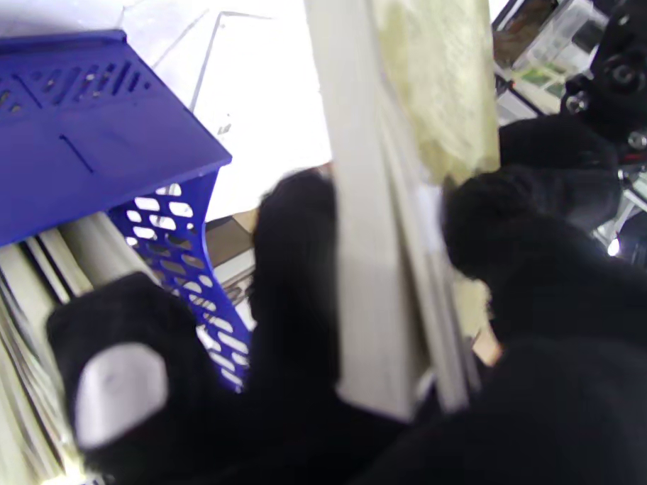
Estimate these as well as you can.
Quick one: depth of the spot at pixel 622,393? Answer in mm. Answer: About 50 mm
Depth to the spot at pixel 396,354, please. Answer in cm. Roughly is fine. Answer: About 7 cm
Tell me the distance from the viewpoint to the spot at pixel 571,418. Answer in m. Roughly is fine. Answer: About 0.05 m
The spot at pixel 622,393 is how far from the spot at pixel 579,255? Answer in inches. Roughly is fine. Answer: About 1 in
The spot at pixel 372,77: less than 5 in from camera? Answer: Yes
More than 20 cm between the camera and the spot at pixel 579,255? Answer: No
